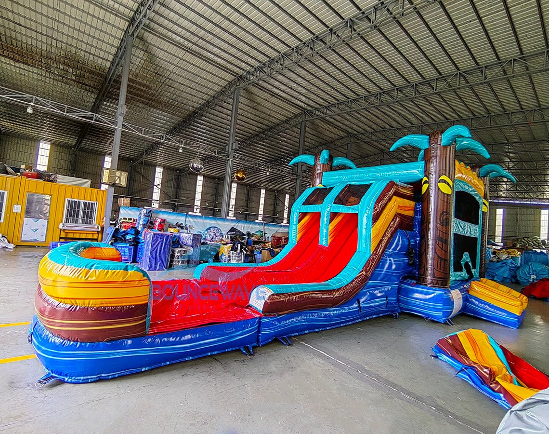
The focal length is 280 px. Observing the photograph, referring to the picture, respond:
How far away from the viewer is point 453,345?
9.23 feet

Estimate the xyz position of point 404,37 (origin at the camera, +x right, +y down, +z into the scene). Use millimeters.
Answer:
(3528, -4863, 7496)

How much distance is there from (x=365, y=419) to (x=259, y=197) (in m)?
25.1

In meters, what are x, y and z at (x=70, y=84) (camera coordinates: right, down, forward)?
(-7.93, -5.16, 10.72)

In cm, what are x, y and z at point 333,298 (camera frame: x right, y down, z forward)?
(70, 98, 331)

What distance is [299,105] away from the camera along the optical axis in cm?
1193

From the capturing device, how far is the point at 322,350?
9.29 ft

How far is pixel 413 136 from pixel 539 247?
1879 centimetres

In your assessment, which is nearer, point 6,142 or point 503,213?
point 6,142

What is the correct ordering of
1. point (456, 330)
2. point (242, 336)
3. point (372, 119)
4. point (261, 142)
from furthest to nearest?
1. point (261, 142)
2. point (372, 119)
3. point (456, 330)
4. point (242, 336)

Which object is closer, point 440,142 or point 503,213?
point 440,142

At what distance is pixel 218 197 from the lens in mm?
23984

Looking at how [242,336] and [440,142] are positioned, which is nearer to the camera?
[242,336]

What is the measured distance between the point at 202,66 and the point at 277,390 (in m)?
10.2

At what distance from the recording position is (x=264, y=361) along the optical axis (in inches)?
98.6

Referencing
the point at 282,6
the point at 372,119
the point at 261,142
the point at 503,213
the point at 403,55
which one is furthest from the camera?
the point at 503,213

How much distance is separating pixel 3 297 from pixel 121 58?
8.31 metres

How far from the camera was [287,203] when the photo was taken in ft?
93.1

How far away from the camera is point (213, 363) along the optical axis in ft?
7.86

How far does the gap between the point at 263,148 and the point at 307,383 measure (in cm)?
1537

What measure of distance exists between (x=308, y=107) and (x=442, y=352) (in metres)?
11.1

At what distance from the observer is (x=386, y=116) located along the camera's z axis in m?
11.9

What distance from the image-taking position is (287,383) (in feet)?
7.11
